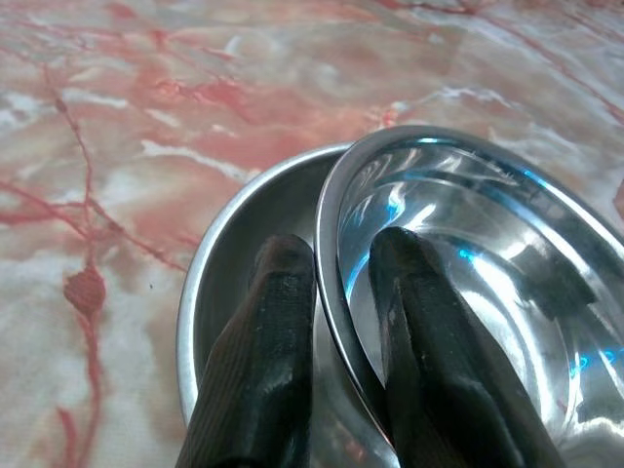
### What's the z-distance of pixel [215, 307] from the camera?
That's 0.145 m.

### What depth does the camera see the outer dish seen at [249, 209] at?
It's 0.169 m away.

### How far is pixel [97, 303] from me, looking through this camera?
Pixel [97, 303] sits about 0.150 m away.

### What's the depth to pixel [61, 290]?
Around 0.151 m.

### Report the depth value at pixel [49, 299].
About 0.147 m from the camera.

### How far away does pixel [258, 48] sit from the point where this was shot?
I'd estimate 0.298 m.

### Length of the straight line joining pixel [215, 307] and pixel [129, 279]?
Roughly 0.042 m.

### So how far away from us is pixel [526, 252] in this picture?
Close to 0.163 m.

